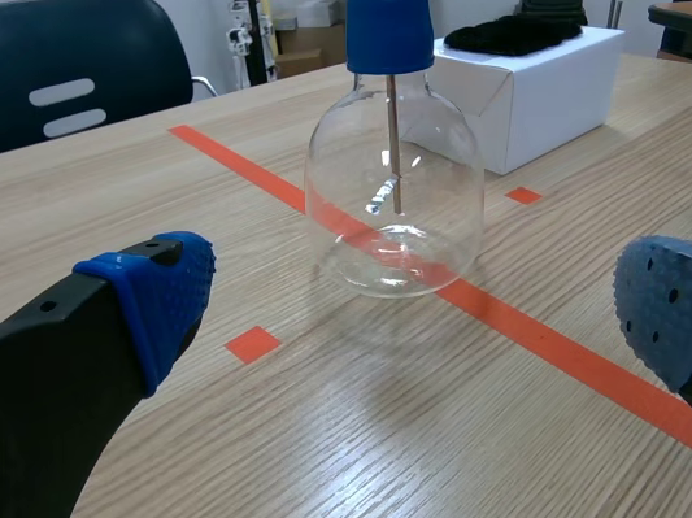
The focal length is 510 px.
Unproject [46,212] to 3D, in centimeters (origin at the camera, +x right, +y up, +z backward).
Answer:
(-22.1, 3.5, -38.2)

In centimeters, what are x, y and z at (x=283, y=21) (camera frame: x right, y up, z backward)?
(-31.0, 119.2, -256.3)

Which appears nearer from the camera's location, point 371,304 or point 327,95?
point 371,304

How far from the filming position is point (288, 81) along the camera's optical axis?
638 millimetres

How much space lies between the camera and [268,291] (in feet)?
0.934

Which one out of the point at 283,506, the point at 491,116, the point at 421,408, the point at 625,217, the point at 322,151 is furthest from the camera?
the point at 491,116

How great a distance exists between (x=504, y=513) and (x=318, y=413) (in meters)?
0.081

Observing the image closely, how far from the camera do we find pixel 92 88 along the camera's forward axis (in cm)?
85.3

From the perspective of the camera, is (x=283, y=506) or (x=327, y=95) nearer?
(x=283, y=506)

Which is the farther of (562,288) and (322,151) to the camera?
(562,288)

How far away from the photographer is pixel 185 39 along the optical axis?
1827mm

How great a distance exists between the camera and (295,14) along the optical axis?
257.0cm

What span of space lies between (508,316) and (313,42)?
2626 millimetres

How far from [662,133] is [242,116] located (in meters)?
0.400

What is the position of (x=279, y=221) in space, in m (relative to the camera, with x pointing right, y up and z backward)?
(-0.045, 0.026, -0.349)

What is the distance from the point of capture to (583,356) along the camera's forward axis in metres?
0.228

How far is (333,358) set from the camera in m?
0.239

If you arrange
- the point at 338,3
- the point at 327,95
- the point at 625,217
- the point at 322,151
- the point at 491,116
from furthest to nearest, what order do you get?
the point at 338,3
the point at 327,95
the point at 491,116
the point at 625,217
the point at 322,151

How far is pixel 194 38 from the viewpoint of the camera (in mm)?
1875

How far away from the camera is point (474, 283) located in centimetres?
27.9

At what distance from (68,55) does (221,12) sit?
1424mm

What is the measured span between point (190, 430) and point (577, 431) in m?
0.156

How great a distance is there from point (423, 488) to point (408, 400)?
41mm
